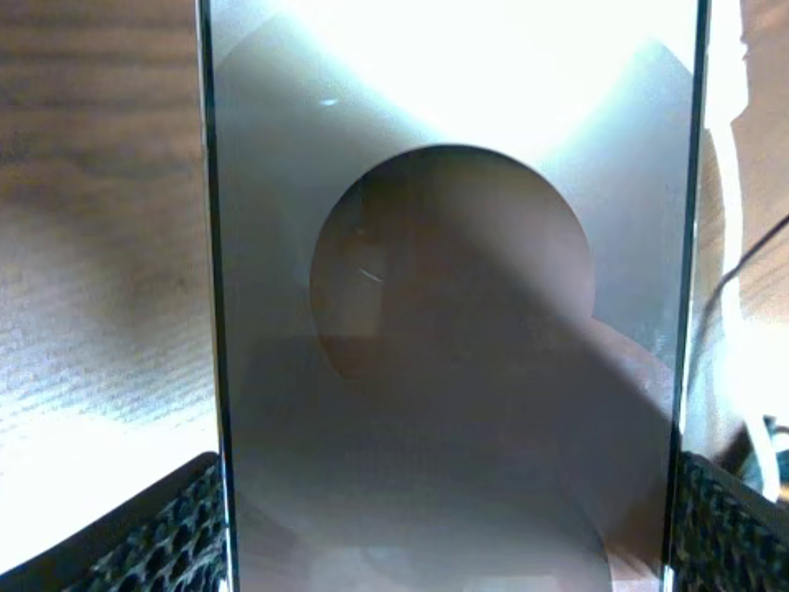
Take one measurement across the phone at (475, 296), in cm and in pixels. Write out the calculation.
Actual span ~ 7.8 cm
Opposite edges: (216, 296), (687, 296)
Span in pixels = 687 - 216 = 471 px
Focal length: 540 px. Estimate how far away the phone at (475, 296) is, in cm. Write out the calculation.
Distance from the camera = focal length * actual span / span in pixels = 540 * 7.8 / 471 = 8.9 cm
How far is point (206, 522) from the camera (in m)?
0.089
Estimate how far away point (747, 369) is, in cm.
54.5
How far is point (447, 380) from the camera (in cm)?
9.0
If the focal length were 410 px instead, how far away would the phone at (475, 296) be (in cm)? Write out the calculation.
Distance from the camera = focal length * actual span / span in pixels = 410 * 7.8 / 471 = 6.8 cm
